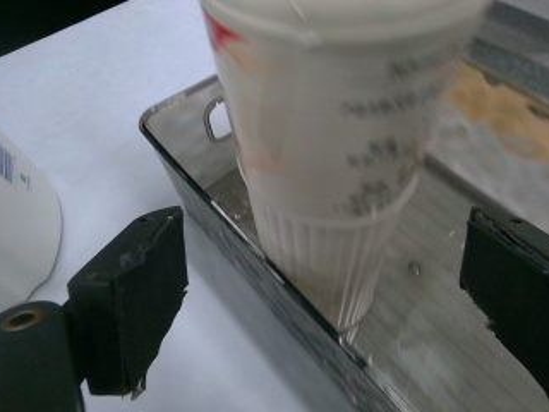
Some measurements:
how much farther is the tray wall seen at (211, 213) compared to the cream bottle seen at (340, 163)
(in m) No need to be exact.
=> Something like 0.08m.
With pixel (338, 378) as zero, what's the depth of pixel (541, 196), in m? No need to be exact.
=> It's 0.04m deeper.
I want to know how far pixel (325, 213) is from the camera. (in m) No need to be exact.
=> Maybe 0.09m.
